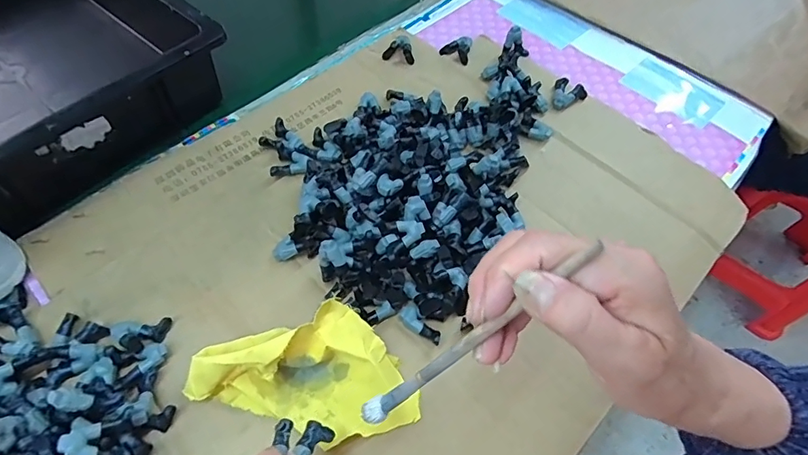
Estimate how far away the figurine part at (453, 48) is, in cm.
55.2
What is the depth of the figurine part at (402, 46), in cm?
54.6
